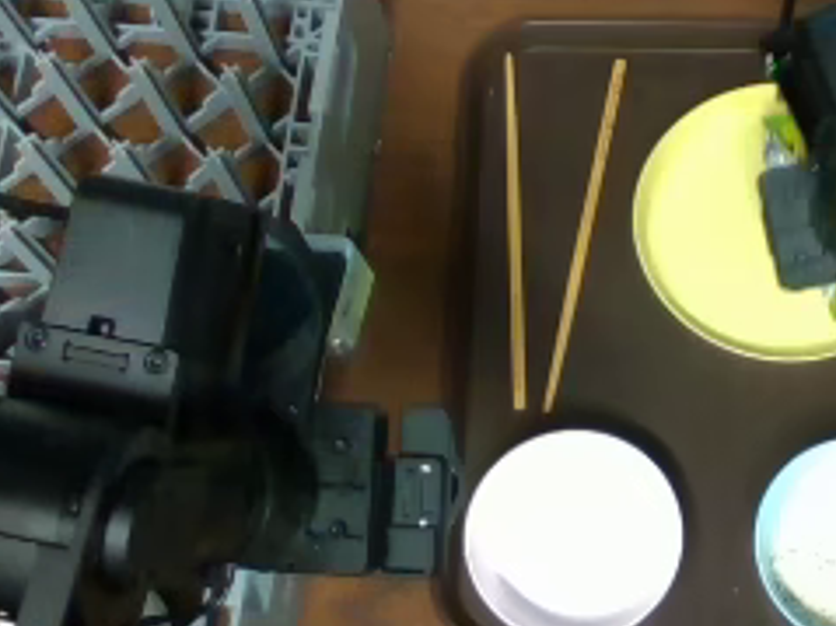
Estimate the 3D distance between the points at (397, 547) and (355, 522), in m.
0.02
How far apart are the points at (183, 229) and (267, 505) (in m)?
0.12
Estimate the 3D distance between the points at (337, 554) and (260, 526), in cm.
4.0
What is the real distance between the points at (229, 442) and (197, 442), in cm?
2.1
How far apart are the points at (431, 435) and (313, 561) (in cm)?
6.4
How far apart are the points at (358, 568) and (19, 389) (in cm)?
15.1
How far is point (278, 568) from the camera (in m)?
0.59
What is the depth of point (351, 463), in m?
0.58
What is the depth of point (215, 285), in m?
0.50
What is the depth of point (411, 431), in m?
0.61
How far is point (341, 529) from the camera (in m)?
0.58
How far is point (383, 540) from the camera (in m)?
0.60
